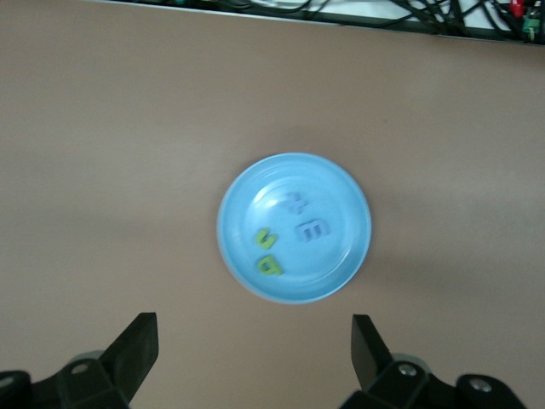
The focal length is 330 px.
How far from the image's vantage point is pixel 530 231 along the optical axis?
43.8 cm

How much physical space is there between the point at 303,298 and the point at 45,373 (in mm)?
416

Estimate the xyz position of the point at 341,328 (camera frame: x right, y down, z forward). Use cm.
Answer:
(9.4, 16.9, 46.4)

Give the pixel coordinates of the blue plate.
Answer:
(341, 182)

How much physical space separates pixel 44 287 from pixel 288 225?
1.244 ft

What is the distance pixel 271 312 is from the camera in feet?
1.540

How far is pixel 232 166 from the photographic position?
0.460m

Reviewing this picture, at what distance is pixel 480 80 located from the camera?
0.430 metres

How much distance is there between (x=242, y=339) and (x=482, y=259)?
0.351 meters

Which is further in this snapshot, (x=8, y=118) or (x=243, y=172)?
(x=8, y=118)

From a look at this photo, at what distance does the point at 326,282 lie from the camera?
445 mm

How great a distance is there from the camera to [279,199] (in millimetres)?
450

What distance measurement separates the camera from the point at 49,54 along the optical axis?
1.535ft

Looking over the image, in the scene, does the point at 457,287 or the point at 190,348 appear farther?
the point at 190,348

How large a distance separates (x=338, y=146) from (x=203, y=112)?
192 millimetres

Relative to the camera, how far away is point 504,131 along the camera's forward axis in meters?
0.432

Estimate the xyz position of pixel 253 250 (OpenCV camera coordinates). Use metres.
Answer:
(-0.030, 0.058, 0.457)
